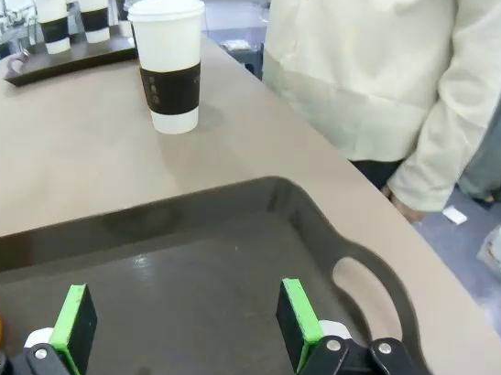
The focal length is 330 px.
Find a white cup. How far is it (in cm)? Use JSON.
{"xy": [167, 61], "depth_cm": 35.4}
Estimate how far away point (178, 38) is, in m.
0.340
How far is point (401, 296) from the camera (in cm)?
19.7
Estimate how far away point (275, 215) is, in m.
0.304
